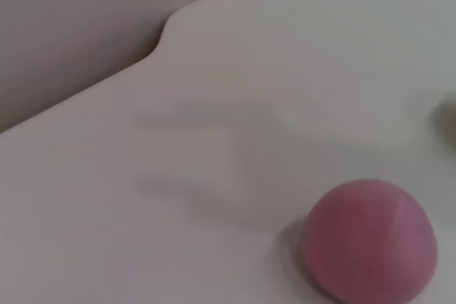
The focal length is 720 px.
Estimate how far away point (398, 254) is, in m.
0.33
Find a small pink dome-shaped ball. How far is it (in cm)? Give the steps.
Position in the image: (369, 242)
Edges: (321, 198), (416, 293)
Size in the image = √((416 − 321)² + (293 − 198)²) = 134 px
Physical size ≈ 6.2 cm
Depth = focal length × physical size / size in the image = 720 × 6.2 / 134 = 33.3 cm
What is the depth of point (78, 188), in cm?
37.2
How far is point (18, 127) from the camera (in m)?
0.40
